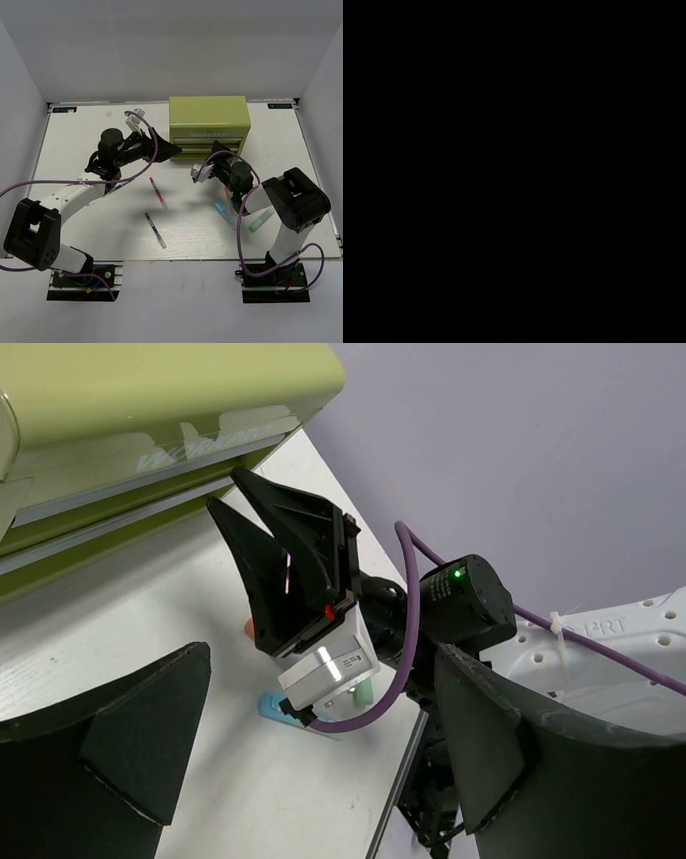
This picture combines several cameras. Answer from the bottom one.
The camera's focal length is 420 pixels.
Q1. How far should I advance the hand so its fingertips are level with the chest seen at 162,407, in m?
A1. About 0.102m.

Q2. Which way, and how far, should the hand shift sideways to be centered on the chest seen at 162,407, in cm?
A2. Left by 7.2cm.

